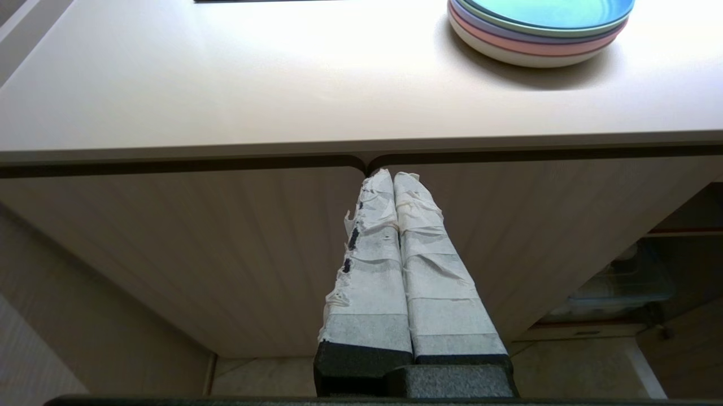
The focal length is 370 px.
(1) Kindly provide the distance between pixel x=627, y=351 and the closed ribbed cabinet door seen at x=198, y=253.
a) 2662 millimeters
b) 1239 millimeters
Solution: b
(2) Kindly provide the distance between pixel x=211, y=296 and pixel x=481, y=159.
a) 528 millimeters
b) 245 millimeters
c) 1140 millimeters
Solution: a
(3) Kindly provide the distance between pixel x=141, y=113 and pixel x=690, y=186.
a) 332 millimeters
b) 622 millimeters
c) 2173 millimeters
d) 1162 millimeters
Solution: b
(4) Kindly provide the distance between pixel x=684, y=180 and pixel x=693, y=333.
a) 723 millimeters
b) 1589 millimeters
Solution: a
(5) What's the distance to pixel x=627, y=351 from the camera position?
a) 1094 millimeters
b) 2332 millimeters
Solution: a
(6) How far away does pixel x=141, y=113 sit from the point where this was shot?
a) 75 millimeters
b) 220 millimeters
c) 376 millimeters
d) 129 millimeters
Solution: c
